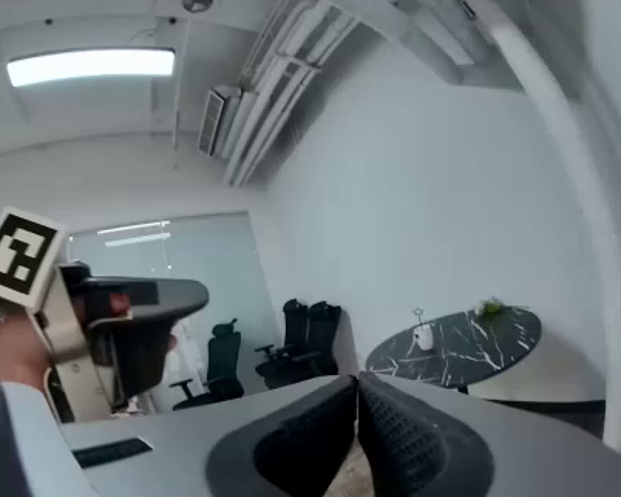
How much distance separates the camera from the point at (342, 47), in meters? No need to be exact. Just the number.
Answer:
1.8
Tell me how far it is between the point at (439, 57) and the point at (326, 42). Use meters. No need to be exact. Just the number.
Answer:
0.9
Pick the farther one: the point at (428, 87) or the point at (363, 287).
Answer:
point at (363, 287)
How far from the camera would you say the point at (439, 57) is, in meters? No need to be exact. Just the number.
Answer:
0.9
